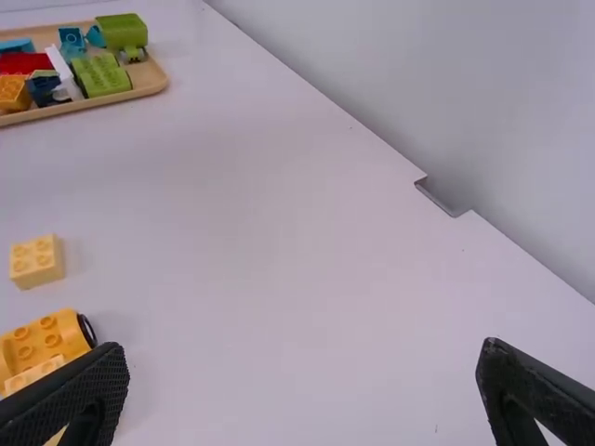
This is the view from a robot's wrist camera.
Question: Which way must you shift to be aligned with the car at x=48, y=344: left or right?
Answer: left

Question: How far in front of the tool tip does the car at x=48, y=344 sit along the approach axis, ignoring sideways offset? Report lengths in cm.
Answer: about 11.8 centimetres

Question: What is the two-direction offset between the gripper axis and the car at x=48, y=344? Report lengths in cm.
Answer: left by 17.4 centimetres; down by 10.9 centimetres

